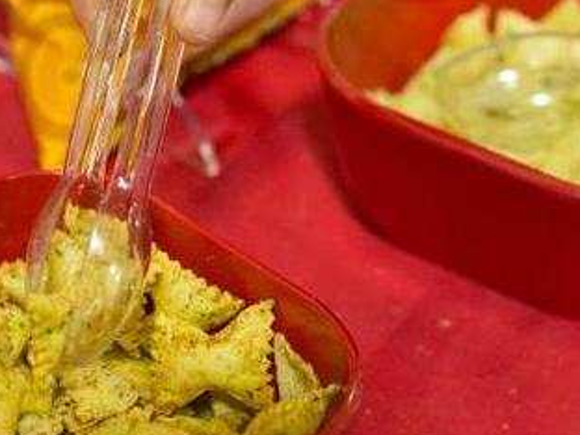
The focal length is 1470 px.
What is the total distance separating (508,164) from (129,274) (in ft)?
0.68

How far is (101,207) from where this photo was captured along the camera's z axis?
2.23 feet

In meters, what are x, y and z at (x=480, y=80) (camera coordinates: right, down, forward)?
(0.11, -0.08, 0.87)

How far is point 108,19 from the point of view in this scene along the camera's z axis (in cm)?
68

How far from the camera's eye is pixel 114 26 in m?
0.69

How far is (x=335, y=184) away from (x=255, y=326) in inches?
9.8

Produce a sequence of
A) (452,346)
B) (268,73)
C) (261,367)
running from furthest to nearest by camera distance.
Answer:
1. (268,73)
2. (452,346)
3. (261,367)

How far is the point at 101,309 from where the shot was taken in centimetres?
66

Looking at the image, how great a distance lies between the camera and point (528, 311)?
2.71 feet

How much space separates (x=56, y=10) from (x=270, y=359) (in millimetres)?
312

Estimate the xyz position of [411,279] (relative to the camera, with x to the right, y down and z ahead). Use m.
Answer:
(0.07, 0.04, 0.84)

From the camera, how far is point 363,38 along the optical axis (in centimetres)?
90

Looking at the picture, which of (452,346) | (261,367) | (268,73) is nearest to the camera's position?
(261,367)

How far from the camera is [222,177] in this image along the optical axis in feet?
2.94

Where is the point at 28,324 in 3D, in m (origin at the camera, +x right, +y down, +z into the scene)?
(-0.12, 0.05, 0.67)

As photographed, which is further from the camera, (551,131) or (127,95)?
(551,131)

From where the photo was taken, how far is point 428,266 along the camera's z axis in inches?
33.4

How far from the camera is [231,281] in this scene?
0.69m

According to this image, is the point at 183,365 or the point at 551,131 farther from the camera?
the point at 551,131

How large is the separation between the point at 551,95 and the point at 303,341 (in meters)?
0.28

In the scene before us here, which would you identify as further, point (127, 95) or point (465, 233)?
point (465, 233)

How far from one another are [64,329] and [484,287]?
276 mm

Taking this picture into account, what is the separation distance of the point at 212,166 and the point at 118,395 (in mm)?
275
